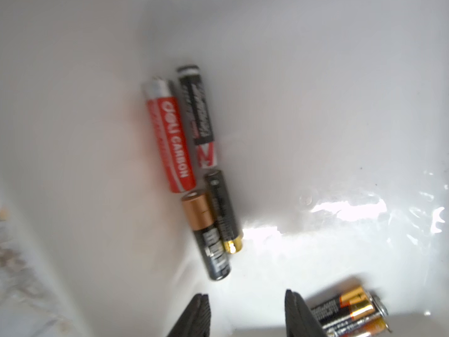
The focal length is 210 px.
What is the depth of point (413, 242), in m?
0.11
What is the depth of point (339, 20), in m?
0.08
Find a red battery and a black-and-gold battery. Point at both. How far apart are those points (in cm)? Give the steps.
Red battery: at (161, 101), depth ≈ 8.9 cm
Black-and-gold battery: at (194, 201), depth ≈ 10.0 cm
Difference in the image plane ≈ 4.2 cm
Depth difference = 10.0 − 8.9 = 1.1 cm
Straight-line distance = √(difference in the image plane² + depth difference²) = √(4.2² + 1.1²) = 4.3 cm
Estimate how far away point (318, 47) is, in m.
0.09
